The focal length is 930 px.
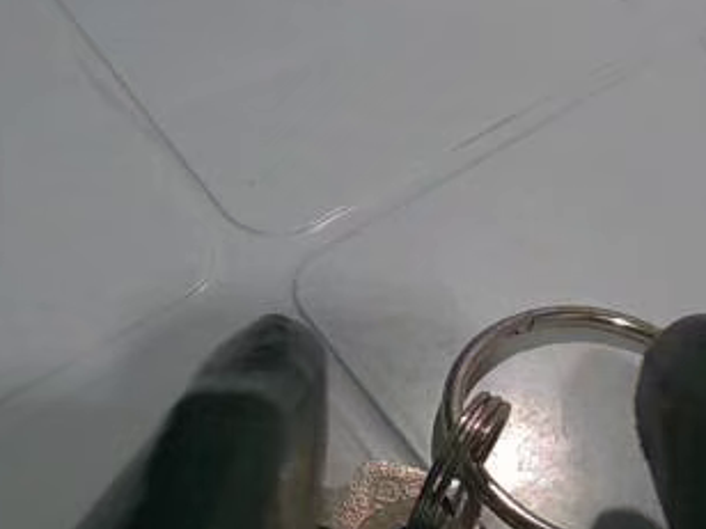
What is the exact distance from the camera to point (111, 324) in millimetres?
131

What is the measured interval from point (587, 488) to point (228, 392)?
0.180 ft

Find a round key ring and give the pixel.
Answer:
(555, 431)

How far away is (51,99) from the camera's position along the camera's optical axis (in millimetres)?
166

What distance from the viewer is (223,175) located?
0.15m

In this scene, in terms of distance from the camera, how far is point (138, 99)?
0.17 metres

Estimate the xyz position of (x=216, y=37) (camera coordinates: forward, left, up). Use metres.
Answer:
(0.181, 0.026, 0.043)

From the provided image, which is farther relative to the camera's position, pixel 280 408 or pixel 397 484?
pixel 397 484

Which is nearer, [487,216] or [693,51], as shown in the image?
[487,216]

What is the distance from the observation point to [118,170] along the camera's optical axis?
15.4 cm

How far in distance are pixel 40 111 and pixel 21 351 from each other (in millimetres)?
54

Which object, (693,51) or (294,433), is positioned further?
(693,51)

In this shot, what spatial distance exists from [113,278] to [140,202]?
0.055 ft

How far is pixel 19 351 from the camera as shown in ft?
0.41

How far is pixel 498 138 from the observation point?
0.537 ft

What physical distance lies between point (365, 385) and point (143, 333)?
32 mm

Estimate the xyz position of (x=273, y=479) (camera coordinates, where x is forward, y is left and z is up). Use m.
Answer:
(0.070, 0.006, -0.016)

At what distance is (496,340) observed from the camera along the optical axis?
4.82 inches
